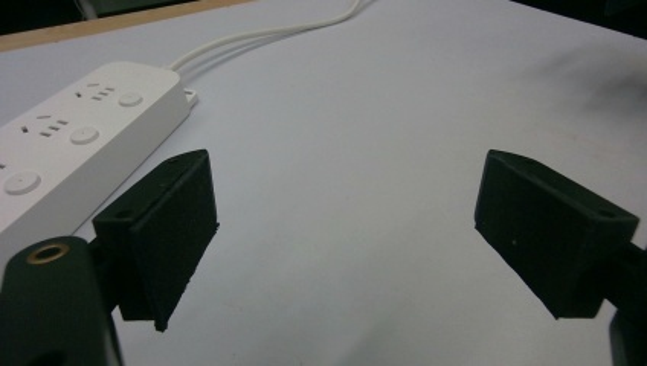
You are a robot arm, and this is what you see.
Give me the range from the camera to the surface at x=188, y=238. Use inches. 3.4
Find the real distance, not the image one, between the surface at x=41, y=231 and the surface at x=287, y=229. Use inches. 5.0
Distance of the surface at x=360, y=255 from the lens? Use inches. 7.4
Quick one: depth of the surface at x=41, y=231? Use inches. 6.6
